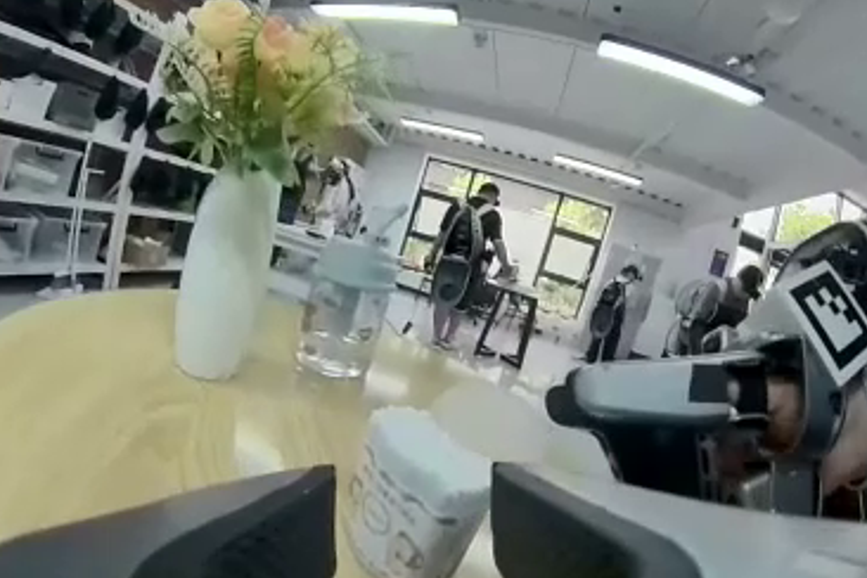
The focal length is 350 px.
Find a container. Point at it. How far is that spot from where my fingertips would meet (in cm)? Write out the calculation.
Where the fingertips would meet: pixel (447, 456), depth ≈ 11.0 cm
Container: pixel (356, 273), depth ≈ 36.5 cm
Ahead = object depth - fingertip depth = 36.5 - 11.0 = 25.5 cm
Right of the fingertips ≈ -7.7 cm
Down from the fingertips ≈ -7.3 cm
Straight-line distance = √(ahead² + right² + down²) = √(25.5² + (-7.7)² + (-7.3)²) = 27.6 cm
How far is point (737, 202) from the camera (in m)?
3.885
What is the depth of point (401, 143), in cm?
533.7
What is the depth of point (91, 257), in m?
1.928
